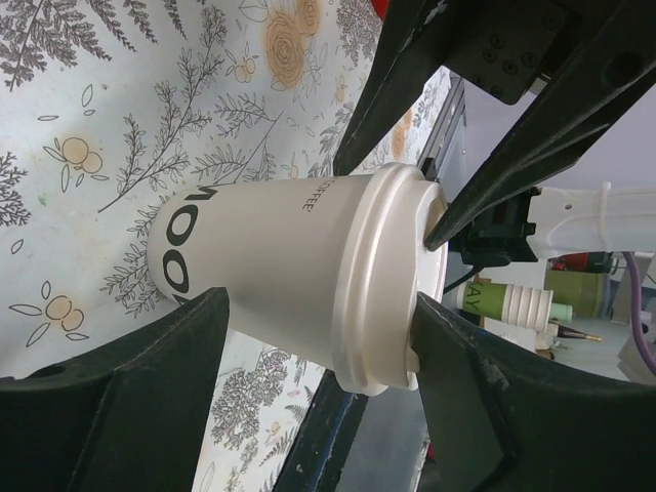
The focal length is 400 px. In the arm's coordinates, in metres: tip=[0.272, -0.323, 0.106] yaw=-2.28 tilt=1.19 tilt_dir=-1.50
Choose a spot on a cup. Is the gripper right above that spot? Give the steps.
Cup: at (322, 261)
Going straight down, the gripper lands at: (164, 273)
Error right in the image ≈ -0.016 m (as if seen from straight overhead; perspective puts the point's pixel right of the landing spot)
Error up in the image ≈ 0.018 m
Image right, in the arm's axes = (cos(yaw), sin(yaw)) = (cos(-2.28), sin(-2.28)) = (-0.651, -0.759)
Image up, in the arm's axes = (-sin(yaw), cos(yaw)) = (0.759, -0.651)
Move = error right · image right + error up · image up = -0.016 · (-0.651, -0.759) + 0.018 · (0.759, -0.651) = (0.024, 0.000) m
Target = tip + move = (0.272, -0.323) + (0.024, 0.000) = (0.296, -0.323) m
Distance to move = √(0.024² + 0.000²) = 0.024 m
Lined up (within 0.02 m)? 0.024 ≥ 0.02, so no
